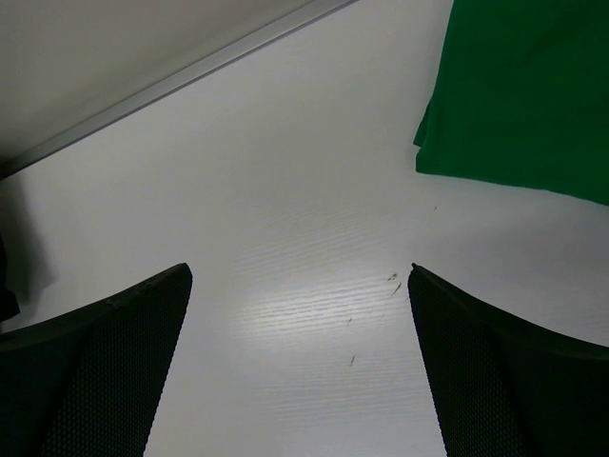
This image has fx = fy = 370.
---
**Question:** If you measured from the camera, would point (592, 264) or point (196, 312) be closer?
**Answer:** point (592, 264)

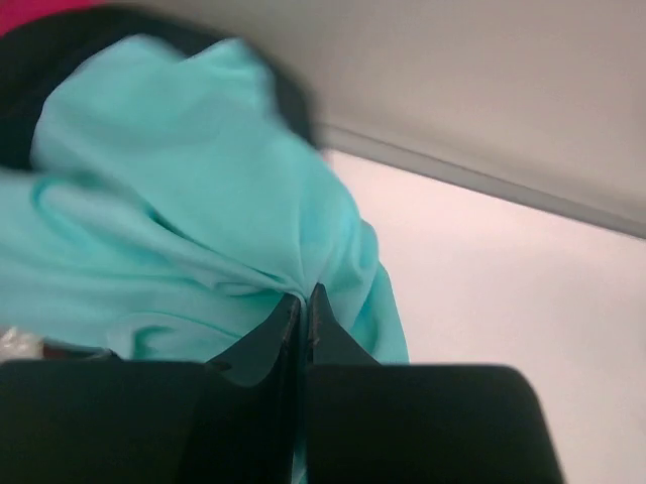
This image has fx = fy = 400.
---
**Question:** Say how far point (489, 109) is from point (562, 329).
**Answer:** 35 cm

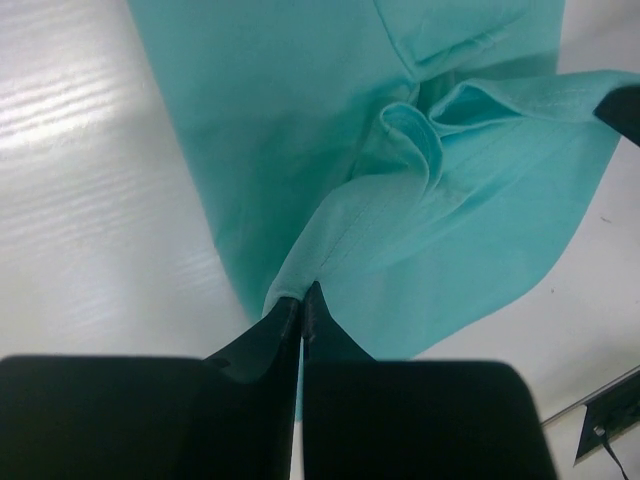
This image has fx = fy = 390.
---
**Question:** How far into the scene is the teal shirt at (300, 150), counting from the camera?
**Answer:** 20 cm

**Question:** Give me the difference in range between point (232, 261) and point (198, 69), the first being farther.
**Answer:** 5 cm

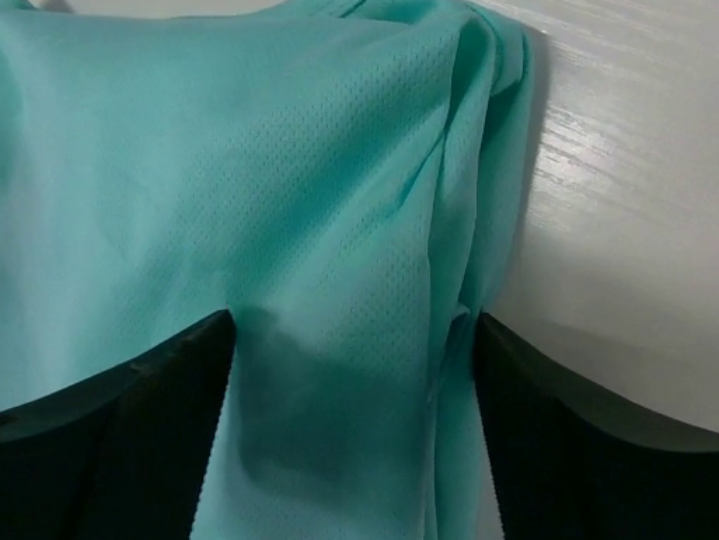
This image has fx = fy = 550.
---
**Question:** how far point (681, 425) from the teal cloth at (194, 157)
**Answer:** 11 cm

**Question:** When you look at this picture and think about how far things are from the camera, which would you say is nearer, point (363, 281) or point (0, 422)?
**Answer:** point (0, 422)

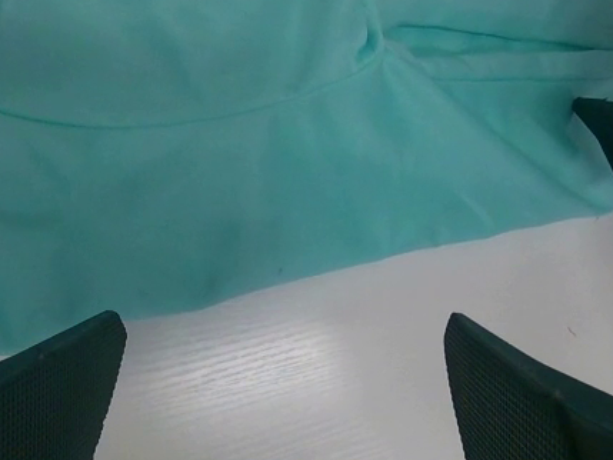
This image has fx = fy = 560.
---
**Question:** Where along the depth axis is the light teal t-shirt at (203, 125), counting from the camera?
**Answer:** 25 cm

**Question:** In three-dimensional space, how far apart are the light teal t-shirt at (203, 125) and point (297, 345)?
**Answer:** 13 cm

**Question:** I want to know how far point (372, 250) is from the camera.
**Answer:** 31 cm

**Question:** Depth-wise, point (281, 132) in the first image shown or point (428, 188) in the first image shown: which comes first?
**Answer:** point (428, 188) in the first image shown

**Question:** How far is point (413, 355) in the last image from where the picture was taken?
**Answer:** 36 cm

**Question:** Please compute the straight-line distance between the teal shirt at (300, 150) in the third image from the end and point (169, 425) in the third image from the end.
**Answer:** 18 cm

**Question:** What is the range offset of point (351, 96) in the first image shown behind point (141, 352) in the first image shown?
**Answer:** 28 cm

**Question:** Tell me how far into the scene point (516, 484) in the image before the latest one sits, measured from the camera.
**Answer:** 10 cm

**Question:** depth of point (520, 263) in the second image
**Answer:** 58 cm

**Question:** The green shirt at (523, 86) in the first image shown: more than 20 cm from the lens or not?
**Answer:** yes

